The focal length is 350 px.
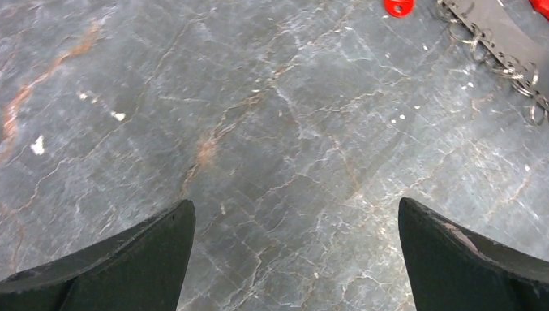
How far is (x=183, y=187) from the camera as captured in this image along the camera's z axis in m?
0.218

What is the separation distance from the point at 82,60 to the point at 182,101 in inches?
2.55

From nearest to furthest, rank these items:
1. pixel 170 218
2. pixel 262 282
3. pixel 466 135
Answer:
pixel 170 218, pixel 262 282, pixel 466 135

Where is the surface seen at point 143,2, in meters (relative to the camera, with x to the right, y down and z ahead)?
(-0.083, -0.098, 0.231)

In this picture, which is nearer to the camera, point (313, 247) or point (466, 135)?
point (313, 247)

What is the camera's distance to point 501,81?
0.818ft

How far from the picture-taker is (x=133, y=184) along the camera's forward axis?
0.216m

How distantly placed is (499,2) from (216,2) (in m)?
0.211

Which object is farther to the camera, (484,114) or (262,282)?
(484,114)

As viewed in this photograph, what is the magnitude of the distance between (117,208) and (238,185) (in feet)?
0.234

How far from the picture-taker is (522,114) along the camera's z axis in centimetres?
24.7

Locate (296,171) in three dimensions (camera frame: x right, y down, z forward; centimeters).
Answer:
(1.4, 1.1, 22.6)

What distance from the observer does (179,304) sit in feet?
0.686

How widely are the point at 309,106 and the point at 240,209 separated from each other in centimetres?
8.1

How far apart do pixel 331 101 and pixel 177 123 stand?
10.0 centimetres

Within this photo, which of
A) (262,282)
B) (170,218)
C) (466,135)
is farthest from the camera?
(466,135)

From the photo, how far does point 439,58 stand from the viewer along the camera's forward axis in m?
0.247

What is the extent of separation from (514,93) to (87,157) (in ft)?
0.972

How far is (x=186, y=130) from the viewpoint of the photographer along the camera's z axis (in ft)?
0.732

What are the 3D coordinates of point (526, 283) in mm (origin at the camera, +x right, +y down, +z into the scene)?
(48, 24, 62)

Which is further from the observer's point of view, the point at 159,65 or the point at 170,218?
the point at 159,65

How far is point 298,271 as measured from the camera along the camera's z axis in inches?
8.58

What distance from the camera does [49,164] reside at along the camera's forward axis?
0.213 metres
